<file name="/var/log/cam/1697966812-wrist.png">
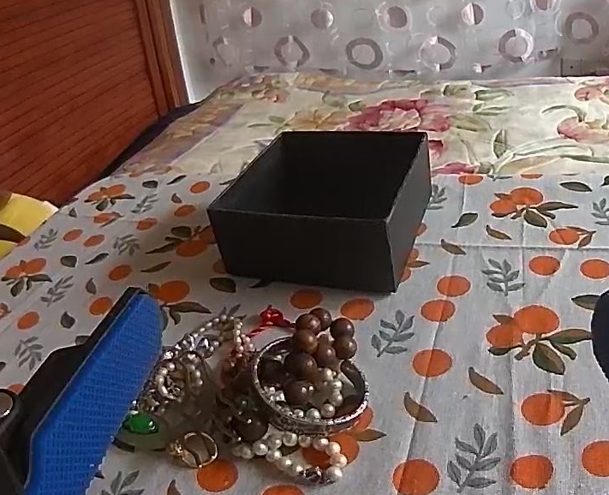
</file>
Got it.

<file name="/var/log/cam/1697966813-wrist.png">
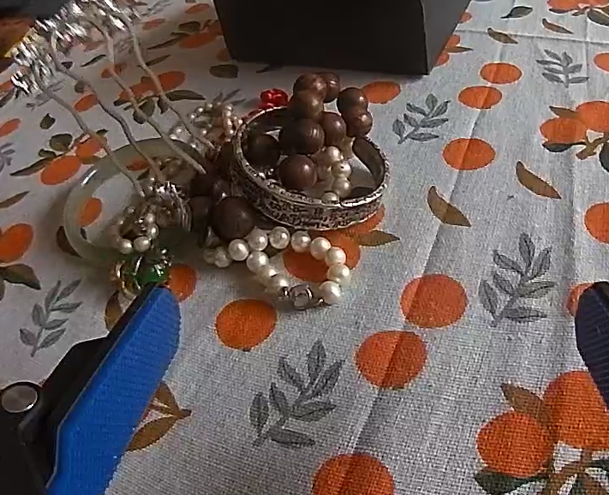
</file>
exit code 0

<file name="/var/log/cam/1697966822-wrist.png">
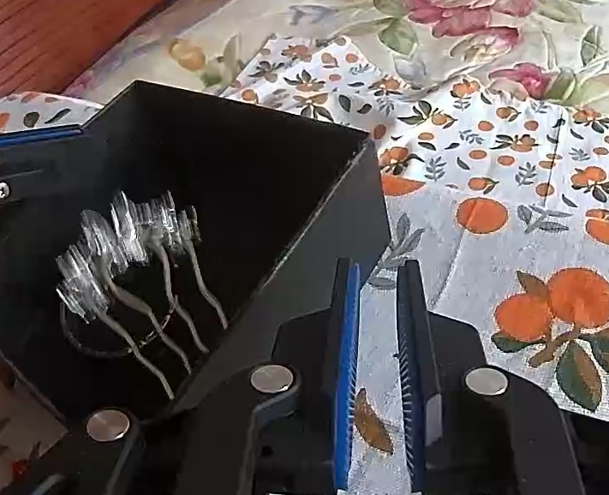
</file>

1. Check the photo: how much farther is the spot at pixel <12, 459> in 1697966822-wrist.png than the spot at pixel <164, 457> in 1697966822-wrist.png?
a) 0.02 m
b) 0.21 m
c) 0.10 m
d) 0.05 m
c
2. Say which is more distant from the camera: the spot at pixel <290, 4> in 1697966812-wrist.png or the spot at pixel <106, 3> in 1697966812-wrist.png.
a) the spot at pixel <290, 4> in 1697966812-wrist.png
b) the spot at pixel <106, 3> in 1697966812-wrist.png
a
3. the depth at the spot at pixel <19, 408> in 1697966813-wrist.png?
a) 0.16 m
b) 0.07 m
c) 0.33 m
b
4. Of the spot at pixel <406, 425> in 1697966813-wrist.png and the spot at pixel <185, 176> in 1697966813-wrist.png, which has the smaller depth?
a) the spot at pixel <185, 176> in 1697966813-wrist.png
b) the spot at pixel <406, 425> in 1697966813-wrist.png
b
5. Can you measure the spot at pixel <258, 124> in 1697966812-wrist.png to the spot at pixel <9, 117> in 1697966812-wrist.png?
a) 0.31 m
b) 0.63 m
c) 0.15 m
b
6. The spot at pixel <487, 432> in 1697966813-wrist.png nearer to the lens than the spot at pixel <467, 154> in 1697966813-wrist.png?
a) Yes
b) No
a
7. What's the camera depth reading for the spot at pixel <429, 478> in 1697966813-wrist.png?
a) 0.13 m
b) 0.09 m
a
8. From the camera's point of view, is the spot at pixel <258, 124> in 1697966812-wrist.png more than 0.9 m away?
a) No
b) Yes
b
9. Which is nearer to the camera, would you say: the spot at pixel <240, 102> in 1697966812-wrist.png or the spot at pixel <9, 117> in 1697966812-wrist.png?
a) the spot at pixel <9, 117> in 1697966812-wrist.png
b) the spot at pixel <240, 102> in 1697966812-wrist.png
a
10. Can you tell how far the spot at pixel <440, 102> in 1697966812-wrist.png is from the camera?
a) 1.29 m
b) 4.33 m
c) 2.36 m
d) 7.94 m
a
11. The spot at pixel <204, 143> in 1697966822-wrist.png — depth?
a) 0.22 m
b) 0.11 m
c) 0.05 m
a
